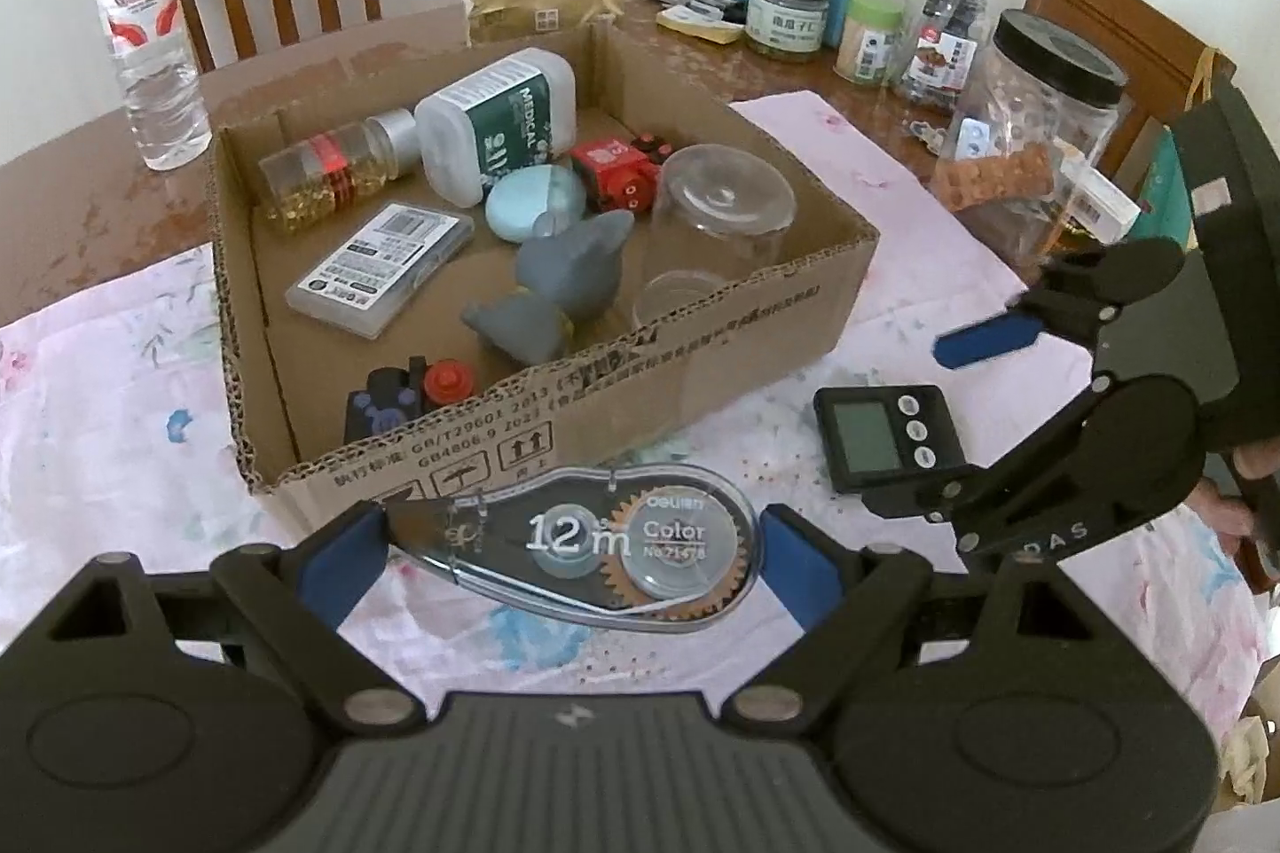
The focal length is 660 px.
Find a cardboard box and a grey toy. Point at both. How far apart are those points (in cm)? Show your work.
Cardboard box: pixel (637, 386), depth ≈ 22.9 cm
Grey toy: pixel (569, 277), depth ≈ 25.3 cm
Gap across the image ≈ 4.7 cm
Depth gap = 25.3 − 22.9 = 2.4 cm
Total distance = √(gap across the image² + depth gap²) = √(4.7² + 2.4²) = 5.3 cm
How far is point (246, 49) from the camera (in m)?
0.989
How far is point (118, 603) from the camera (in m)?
0.073
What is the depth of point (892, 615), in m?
0.075
